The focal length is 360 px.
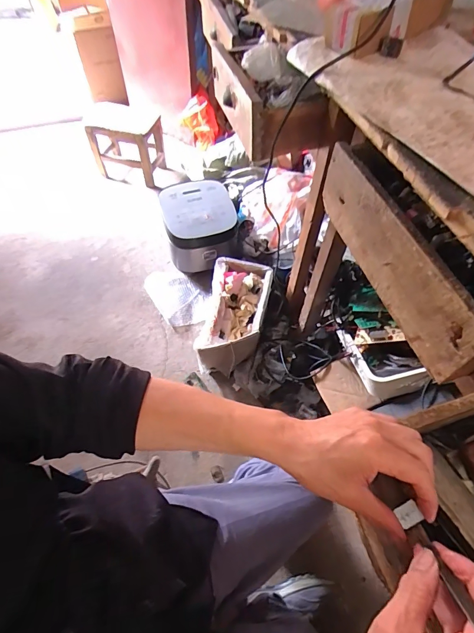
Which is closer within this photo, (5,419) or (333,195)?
(5,419)

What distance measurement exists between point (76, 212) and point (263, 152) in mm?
1319

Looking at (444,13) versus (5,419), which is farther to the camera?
(444,13)

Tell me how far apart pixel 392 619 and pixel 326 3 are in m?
0.967

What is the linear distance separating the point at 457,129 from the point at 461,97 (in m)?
0.082

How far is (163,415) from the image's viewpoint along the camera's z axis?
1.169 feet

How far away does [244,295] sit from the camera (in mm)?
1152

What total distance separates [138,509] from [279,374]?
66.6cm

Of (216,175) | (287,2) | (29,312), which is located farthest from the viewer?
(216,175)

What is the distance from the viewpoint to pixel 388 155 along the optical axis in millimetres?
475

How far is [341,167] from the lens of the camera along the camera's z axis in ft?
1.931

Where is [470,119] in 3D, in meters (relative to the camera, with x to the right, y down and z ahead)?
(0.327, -0.275, 0.498)

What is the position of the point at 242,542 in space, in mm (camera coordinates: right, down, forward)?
(8, 310, 490)

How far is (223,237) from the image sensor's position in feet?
3.894

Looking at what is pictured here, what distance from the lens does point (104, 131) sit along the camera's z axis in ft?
4.496

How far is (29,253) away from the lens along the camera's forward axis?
1325mm

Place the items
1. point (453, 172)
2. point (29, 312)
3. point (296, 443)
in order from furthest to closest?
1. point (29, 312)
2. point (453, 172)
3. point (296, 443)

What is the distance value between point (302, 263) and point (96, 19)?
3.940 feet

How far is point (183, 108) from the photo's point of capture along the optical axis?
162.7cm

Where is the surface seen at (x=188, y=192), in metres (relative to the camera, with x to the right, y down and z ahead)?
(-0.168, -0.426, 1.228)

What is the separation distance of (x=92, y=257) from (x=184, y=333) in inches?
19.38

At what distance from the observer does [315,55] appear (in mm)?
604

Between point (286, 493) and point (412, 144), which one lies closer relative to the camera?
point (412, 144)
